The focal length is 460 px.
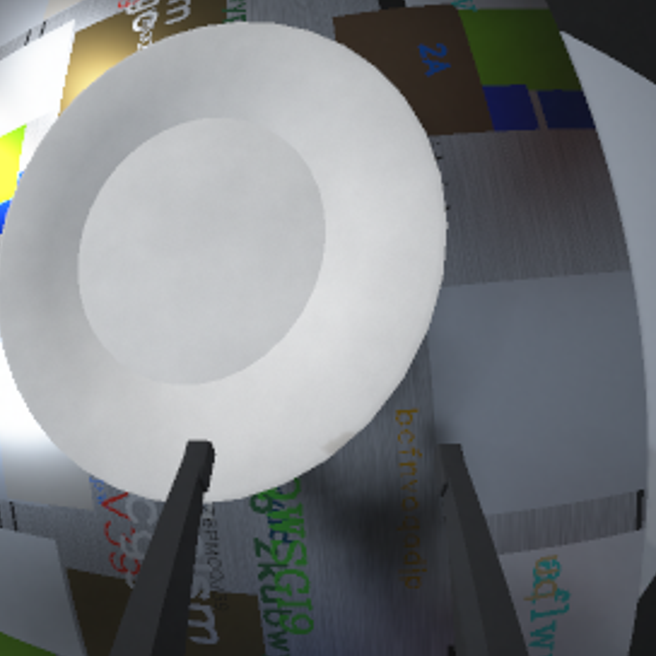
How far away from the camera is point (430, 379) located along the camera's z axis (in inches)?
6.63

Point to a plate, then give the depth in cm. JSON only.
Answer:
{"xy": [220, 259], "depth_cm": 18.4}

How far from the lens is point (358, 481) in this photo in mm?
169

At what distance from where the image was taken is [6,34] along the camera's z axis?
0.24 m

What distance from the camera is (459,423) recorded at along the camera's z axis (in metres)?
0.17

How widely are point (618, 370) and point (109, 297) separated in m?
0.22

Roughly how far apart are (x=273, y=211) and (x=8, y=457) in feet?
0.64

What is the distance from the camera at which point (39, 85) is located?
22.5 cm

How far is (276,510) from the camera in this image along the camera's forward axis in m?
0.17

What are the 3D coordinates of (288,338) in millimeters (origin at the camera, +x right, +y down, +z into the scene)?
(-15, 4, 175)

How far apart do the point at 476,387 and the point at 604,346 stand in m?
0.06

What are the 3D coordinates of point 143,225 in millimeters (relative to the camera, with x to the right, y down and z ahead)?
(-83, -47, 192)

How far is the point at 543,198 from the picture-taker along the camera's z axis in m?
0.17

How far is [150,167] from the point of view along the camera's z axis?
0.640ft
